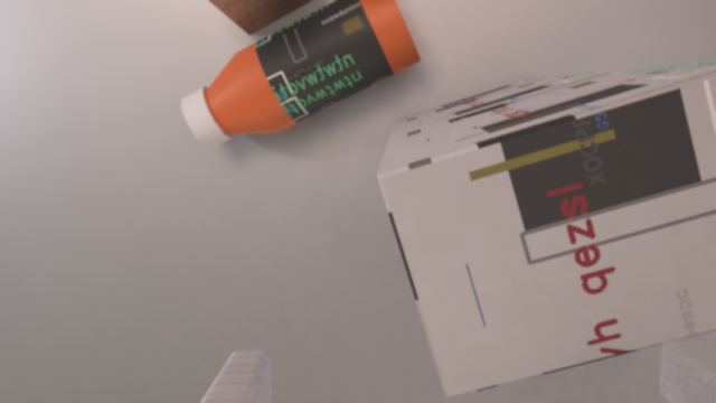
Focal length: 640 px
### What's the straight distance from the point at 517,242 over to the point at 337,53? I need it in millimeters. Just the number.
194

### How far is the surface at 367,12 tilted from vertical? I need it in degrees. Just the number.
69

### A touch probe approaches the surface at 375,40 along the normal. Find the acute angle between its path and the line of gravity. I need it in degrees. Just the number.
14

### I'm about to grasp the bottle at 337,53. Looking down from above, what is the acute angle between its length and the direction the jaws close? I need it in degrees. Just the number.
24

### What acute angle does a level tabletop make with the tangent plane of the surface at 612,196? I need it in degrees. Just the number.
0

